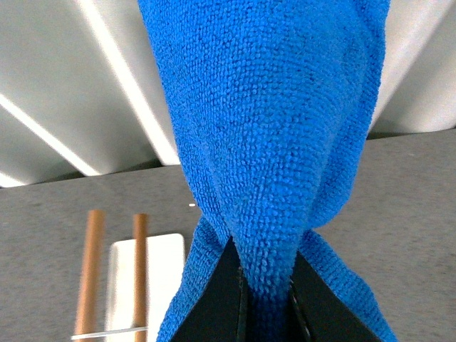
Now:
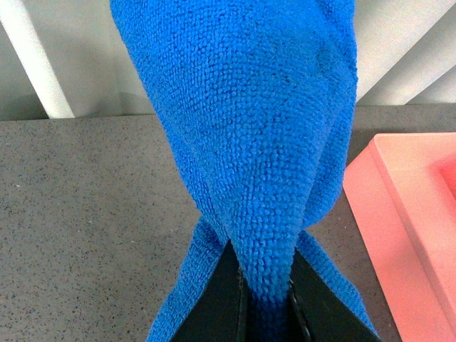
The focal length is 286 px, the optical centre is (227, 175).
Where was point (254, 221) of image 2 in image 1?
moved
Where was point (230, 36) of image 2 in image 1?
moved
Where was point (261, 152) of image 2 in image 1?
moved
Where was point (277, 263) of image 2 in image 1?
on the gripper
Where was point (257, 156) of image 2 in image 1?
moved
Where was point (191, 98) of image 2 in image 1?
moved
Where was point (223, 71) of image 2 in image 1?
moved
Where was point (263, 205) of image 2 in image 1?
moved
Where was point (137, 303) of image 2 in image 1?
hidden
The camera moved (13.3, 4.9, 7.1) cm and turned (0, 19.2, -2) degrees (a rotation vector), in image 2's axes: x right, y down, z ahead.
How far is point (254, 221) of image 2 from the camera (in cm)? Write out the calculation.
Same point in image 1: it moved, so can't triangulate
Depth by eye ≈ 7.0 cm
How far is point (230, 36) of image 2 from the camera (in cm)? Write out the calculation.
Same point in image 1: it moved, so can't triangulate
Depth by eye ≈ 8.6 cm
